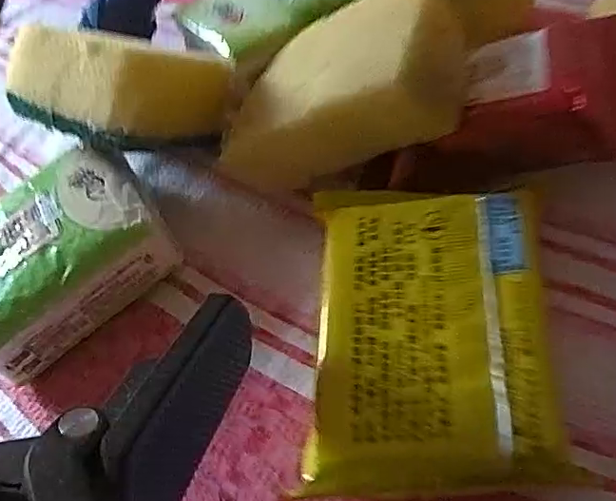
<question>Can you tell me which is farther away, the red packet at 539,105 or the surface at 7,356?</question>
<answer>The surface at 7,356</answer>
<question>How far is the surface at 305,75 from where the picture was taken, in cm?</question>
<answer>Approx. 16.2 cm</answer>
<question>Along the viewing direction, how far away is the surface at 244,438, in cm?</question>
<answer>Approx. 15.5 cm</answer>
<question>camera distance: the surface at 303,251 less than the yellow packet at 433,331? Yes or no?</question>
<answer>No</answer>
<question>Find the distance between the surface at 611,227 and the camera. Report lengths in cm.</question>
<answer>Approx. 16.1 cm</answer>
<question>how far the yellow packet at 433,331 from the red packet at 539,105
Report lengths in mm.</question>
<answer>Approx. 65 mm</answer>
